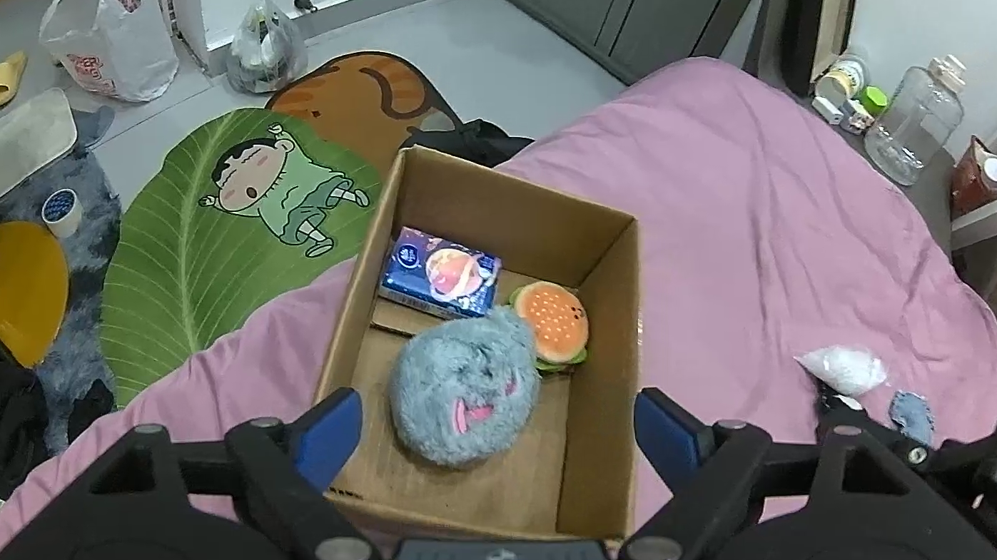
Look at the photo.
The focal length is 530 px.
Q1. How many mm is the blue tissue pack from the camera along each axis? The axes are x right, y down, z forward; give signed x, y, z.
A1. (-37, 2, 332)

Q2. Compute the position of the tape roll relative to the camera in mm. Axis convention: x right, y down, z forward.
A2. (-813, -110, 733)

